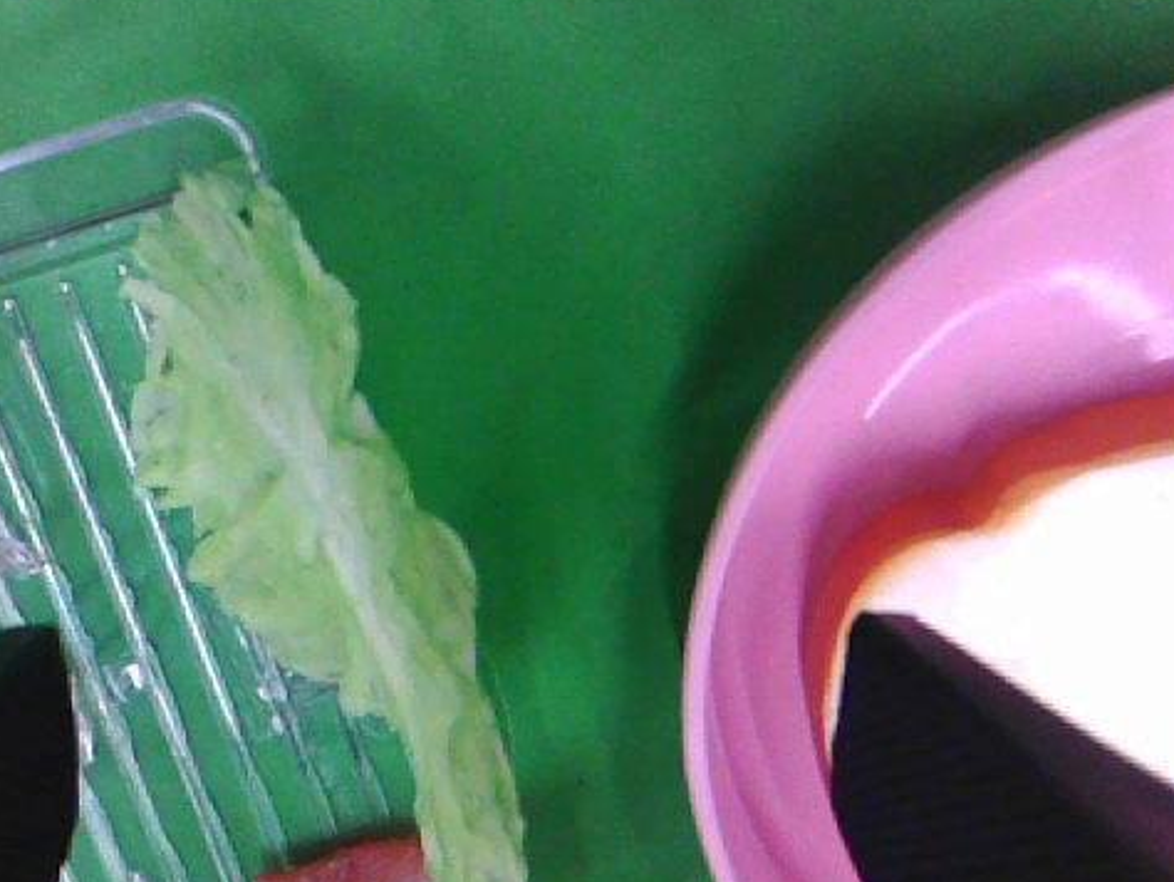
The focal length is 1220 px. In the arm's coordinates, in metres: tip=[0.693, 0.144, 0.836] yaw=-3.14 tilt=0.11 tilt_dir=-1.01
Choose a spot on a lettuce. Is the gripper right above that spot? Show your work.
Lettuce: at (221, 338)
Going straight down, the gripper lands at: (475, 406)
Gap right in the image: about -0.035 m
Gap up in the image: about 0.023 m
Image right, in the arm's axes = (cos(yaw), sin(yaw)) = (cos(-3.14), sin(-3.14)) = (-1.000, -0.002)
Image up, in the arm's axes = (-sin(yaw), cos(yaw)) = (0.002, -1.000)
Move = gap right * image right + gap up * image up = -0.035 * (-1.000, -0.002) + 0.023 * (0.002, -1.000) = (0.035, -0.023) m
Goal = tip + move = (0.693, 0.144) + (0.035, -0.023) = (0.728, 0.121) m
Length of the move = sqrt(0.035^2 + (-0.023)^2) = 0.042 m
Lined up (within 0.02 m)? 0.042 >= 0.02, so no
